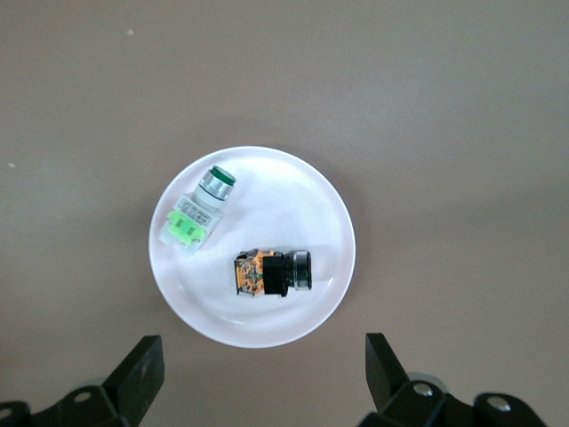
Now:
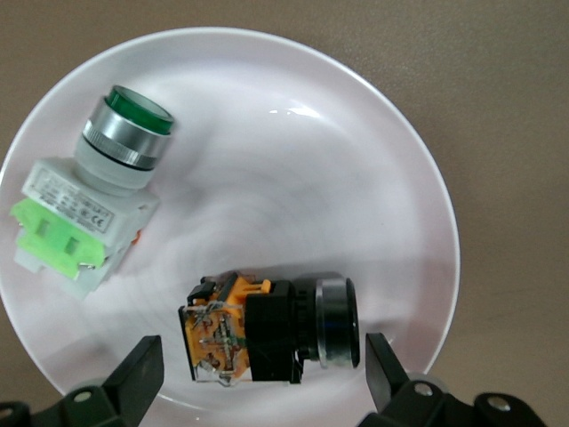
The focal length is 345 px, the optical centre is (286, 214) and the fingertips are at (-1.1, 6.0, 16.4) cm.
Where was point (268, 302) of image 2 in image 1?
[273, 259]
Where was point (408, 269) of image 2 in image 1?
[335, 249]
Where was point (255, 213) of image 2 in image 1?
[267, 221]
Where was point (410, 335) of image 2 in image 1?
[335, 279]
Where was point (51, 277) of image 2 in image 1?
[174, 247]
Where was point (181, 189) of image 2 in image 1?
[234, 209]
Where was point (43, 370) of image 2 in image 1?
[164, 294]
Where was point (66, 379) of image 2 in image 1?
[173, 300]
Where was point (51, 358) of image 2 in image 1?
[168, 288]
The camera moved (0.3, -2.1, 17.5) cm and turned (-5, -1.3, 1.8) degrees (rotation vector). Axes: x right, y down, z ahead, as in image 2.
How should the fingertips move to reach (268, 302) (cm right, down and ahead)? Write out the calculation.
Match in image 1: (273, 259)
Lens distortion: small
With the camera's turn undone = (273, 259) rotated by (5, 1.3, -1.8) degrees = (282, 229)
Shift in y = 229 - 302 = -73 px
Pixels from centre = 229 - 214 = 15 px
Depth = (focal length * move down - pixels from centre * move ahead) / shift = (345 * (-2.1) - 15 * 17.5) / (-73) = (-724.5 - 262.5) / (-73) = -987 / (-73) = 13.5 cm
Right of the camera = (x - centre x) * depth / focal length = (268 - 286) * 13.5 / 345 = -0.7 cm
Down from the camera = (y - centre y) * depth / focal length = (302 - 214) * 13.5 / 345 = 3.4 cm
Offset = (right, down, depth) - fingertips = (-0.7, 3.4, 13.5) - (-1.1, 6.0, 16.4) = (0.4, -2.6, -2.9) cm
Between the fingers? no
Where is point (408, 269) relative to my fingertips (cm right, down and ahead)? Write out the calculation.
Match in image 1: (335, 249)
Lens distortion: small
With the camera's turn undone = (335, 249) rotated by (5, 1.3, -1.8) degrees = (343, 217)
Shift in x = 343 - 408 = -65 px
Pixels from centre = 343 - 286 = 57 px
Depth = (focal length * move right - pixels from centre * move ahead) / shift = (345 * 0.3 - 57 * 17.5) / (-65) = (103.5 - 997.5) / (-65) = -894 / (-65) = 13.8 cm
Right of the camera = (x - centre x) * depth / focal length = (408 - 286) * 13.8 / 345 = 4.9 cm
Down from the camera = (y - centre y) * depth / focal length = (269 - 214) * 13.8 / 345 = 2.2 cm
Offset = (right, down, depth) - fingertips = (4.9, 2.2, 13.8) - (-1.1, 6.0, 16.4) = (6.0, -3.8, -2.6) cm
Between the fingers? no
